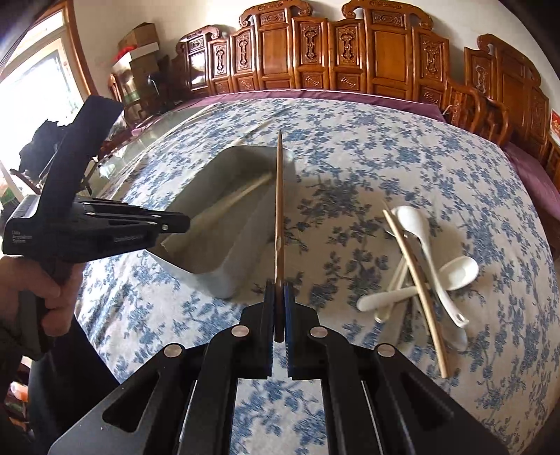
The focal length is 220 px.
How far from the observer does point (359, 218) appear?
0.257 metres

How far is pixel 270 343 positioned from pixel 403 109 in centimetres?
109.4

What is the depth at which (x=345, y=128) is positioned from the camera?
0.418 metres

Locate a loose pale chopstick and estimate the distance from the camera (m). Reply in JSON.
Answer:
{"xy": [417, 280], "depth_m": 0.178}

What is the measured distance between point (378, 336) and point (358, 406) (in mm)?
148

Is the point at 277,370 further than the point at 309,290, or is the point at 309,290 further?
the point at 309,290

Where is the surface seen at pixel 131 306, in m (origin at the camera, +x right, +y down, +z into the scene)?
(-0.192, 0.091, 0.223)

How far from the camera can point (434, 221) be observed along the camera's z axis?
0.234 m

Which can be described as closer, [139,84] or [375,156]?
[375,156]

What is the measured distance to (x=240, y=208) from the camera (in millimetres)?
299

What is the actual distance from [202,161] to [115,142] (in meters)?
1.621

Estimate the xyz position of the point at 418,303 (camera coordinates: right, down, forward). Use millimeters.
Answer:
(139, 67, 174)

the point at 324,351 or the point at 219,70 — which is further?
the point at 219,70

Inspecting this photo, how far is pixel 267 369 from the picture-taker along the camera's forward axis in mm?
67

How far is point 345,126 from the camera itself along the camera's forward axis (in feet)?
1.402

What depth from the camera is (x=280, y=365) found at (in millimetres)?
167

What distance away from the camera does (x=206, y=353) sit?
2.57 inches

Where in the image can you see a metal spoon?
(459, 336)

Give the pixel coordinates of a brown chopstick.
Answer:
(279, 196)

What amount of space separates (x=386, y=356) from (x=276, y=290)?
0.228ft
